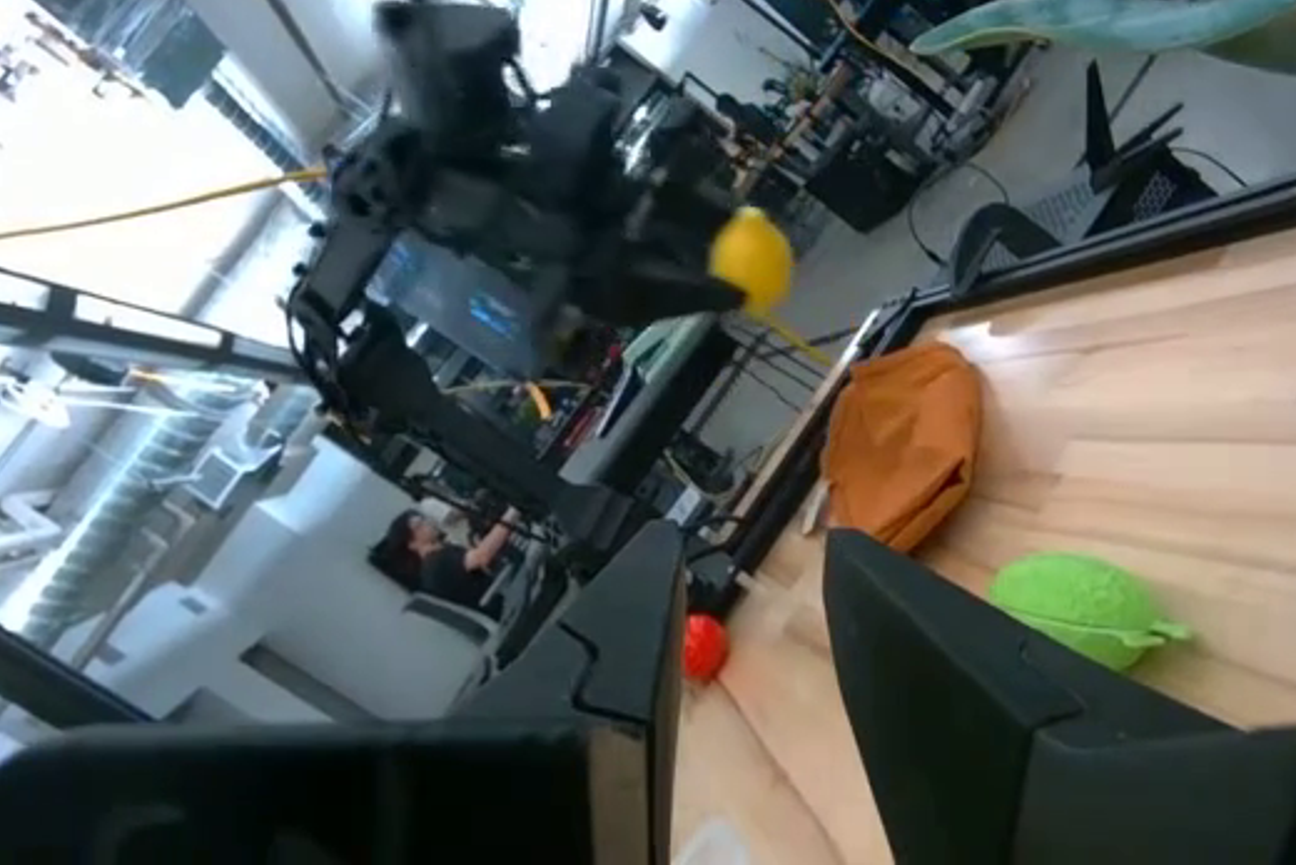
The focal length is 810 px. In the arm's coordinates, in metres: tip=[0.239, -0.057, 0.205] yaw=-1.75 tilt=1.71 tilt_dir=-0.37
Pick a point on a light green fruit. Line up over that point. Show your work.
Light green fruit: pixel (1065, 592)
Spot straight below the gripper: below the image
Offset right in the image ≈ 0.031 m
Offset up in the image ≈ 0.210 m
Image right, in the arm's axes = (cos(yaw), sin(yaw)) = (cos(-1.75), sin(-1.75)) = (-0.178, -0.984)
Image up, in the arm's axes = (-sin(yaw), cos(yaw)) = (0.984, -0.178)
Move = offset right × image right + offset up × image up = 0.031 × (-0.178, -0.984) + 0.210 × (0.984, -0.178) = (0.201, -0.068) m
New position = tip + move = (0.239, -0.057) + (0.201, -0.068) = (0.440, -0.125) m
Length of the move = √(0.201² + (-0.068)²) = 0.212 m
Lined up to begin with (within 0.02 m)? 0.212 ≥ 0.02, so no
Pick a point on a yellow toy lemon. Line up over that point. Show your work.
Yellow toy lemon: pixel (751, 253)
Spot straight below the gripper: below the image
Offset right in the image ≈ 0.073 m
Offset up in the image ≈ 0.319 m
Image right, in the arm's axes = (cos(yaw), sin(yaw)) = (cos(-1.75), sin(-1.75)) = (-0.178, -0.984)
Image up, in the arm's axes = (-sin(yaw), cos(yaw)) = (0.984, -0.178)
Move = offset right × image right + offset up × image up = 0.073 × (-0.178, -0.984) + 0.319 × (0.984, -0.178) = (0.301, -0.129) m
New position = tip + move = (0.239, -0.057) + (0.301, -0.129) = (0.540, -0.186) m
Length of the move = √(0.301² + (-0.129)²) = 0.327 m
Lined up to begin with (within 0.02 m)? 0.327 ≥ 0.02, so no
